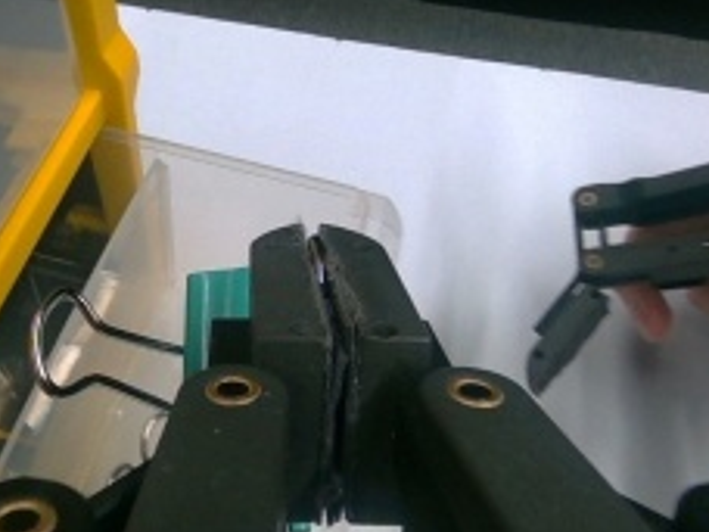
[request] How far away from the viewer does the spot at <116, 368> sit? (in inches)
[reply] Estimated at 10.1 in.
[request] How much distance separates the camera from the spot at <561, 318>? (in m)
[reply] The camera is 0.236 m from the spot at <561, 318>.
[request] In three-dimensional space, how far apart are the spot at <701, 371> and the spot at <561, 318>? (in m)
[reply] My estimate is 0.117 m.
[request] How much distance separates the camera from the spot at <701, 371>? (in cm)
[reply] I'd say 31.6 cm.
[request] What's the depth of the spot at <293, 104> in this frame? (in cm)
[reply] It's roughly 38.1 cm from the lens.
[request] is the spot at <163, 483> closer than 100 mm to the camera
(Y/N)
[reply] Y
